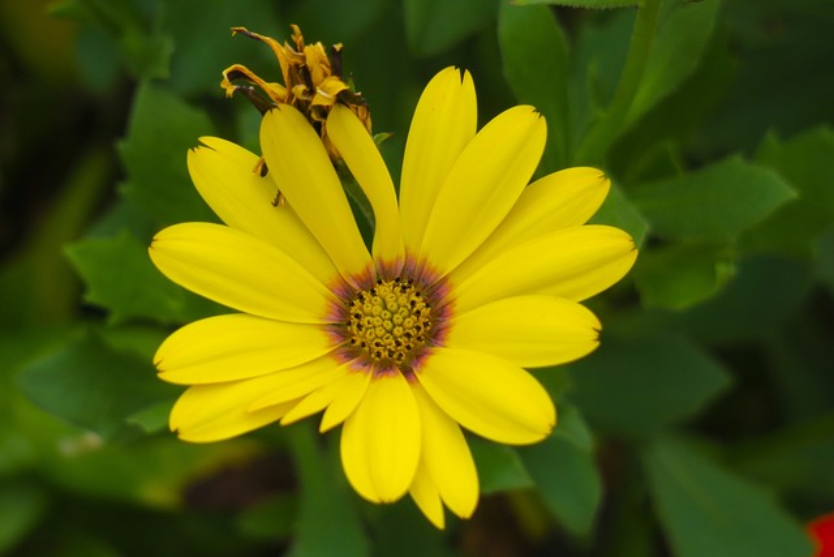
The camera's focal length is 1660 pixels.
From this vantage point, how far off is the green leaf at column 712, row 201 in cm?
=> 24.6 cm
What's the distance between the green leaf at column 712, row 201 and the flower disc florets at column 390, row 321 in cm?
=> 5.5 cm
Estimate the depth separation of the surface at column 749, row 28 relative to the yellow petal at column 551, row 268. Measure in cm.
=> 11.9 cm
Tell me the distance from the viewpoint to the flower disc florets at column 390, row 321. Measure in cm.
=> 22.4 cm
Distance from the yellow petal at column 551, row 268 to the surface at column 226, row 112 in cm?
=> 14.4 cm
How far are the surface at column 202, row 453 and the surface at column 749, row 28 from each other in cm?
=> 13.0 cm
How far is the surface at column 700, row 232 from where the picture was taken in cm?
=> 24.5 cm
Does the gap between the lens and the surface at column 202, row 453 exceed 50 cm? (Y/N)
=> N
